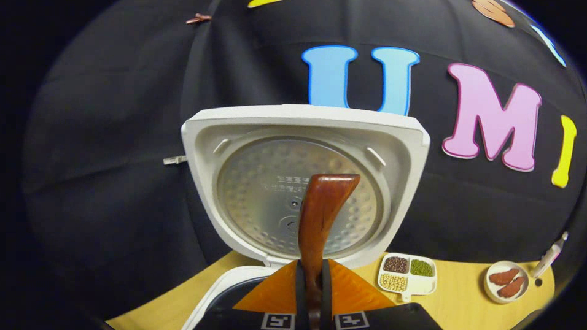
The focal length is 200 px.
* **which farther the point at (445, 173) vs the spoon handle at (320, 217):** The point at (445, 173).
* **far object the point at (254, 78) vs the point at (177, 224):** The point at (177, 224).
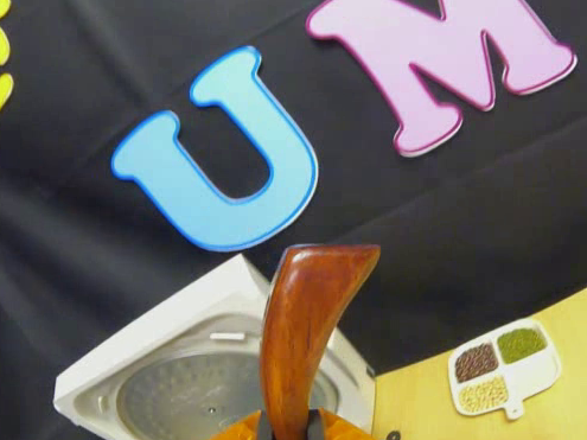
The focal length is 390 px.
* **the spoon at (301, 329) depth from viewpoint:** 10.7 centimeters.
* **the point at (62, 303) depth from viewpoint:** 72.3 centimeters.
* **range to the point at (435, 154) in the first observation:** 42.3 centimeters.
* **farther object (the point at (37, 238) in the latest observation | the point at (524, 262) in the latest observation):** The point at (37, 238) in the latest observation.
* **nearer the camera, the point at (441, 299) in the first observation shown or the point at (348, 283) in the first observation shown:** The point at (348, 283) in the first observation shown.
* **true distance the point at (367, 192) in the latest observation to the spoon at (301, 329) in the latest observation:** 49.4 centimeters.
